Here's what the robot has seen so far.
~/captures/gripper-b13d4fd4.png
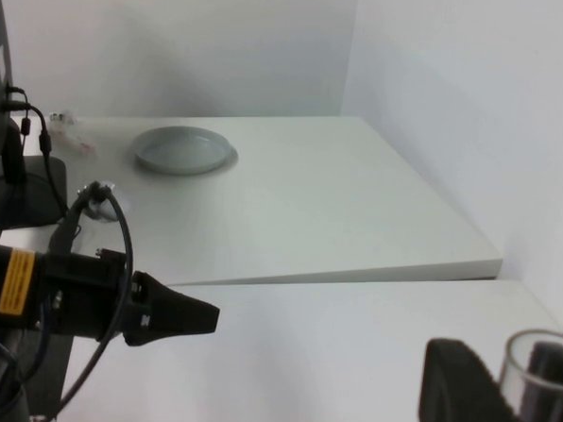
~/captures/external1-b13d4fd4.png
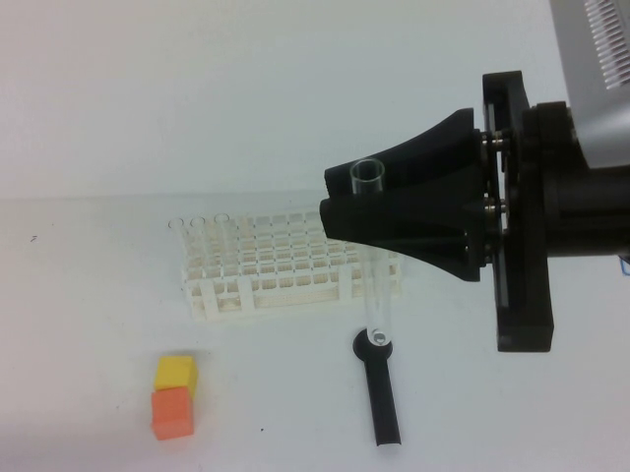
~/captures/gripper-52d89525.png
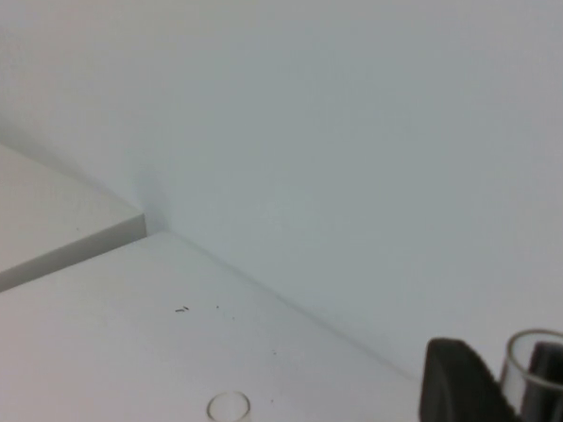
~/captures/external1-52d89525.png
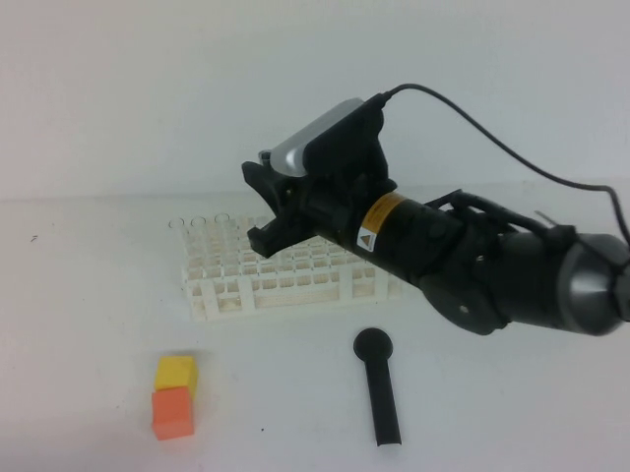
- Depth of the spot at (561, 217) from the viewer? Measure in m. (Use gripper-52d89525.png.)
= 0.34
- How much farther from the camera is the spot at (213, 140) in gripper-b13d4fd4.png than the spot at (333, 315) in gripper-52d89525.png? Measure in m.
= 0.76
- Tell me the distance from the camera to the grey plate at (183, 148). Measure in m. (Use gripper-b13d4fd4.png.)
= 1.25
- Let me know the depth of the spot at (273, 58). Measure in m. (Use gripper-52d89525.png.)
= 0.48
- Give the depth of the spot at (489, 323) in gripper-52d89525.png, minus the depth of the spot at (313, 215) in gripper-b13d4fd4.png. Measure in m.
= -0.61
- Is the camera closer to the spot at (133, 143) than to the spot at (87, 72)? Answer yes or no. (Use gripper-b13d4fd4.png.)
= yes
